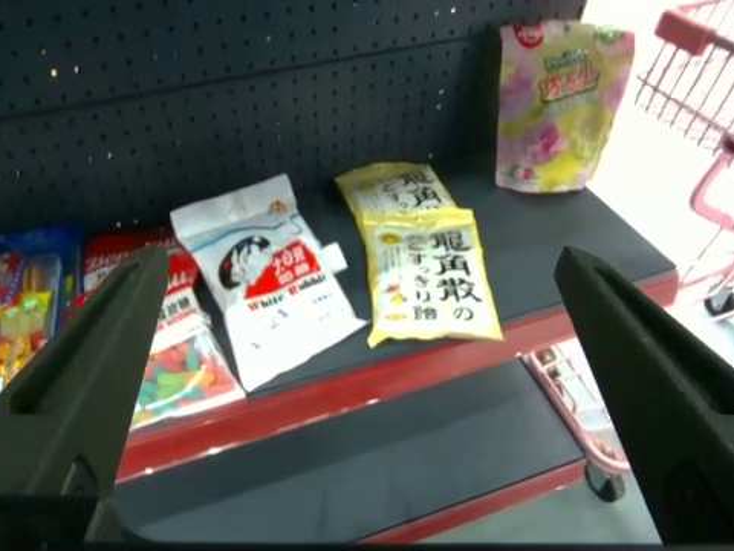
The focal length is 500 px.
(1) Guess how far the flat snack packets seen at (421, 268) is from the lens. [mm]
Solution: 552
(2) Guess how far point (344, 68) is from the lens. [mm]
Solution: 589
(3) Guess how far point (190, 120) is from the lens. [mm]
Solution: 559
